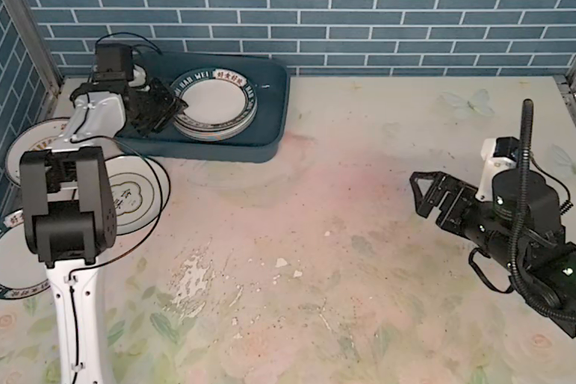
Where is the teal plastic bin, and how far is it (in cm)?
(268, 72), 120.3 cm
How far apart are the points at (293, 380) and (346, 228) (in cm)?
27.7
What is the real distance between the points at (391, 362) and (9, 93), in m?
0.888
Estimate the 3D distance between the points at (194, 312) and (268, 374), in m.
0.157
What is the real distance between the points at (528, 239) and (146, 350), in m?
0.600
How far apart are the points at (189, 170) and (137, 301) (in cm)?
27.3
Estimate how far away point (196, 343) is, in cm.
87.2
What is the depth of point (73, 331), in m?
0.650
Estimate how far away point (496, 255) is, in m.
0.659
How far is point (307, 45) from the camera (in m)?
1.231
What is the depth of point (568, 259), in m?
0.594
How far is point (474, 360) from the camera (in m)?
0.853
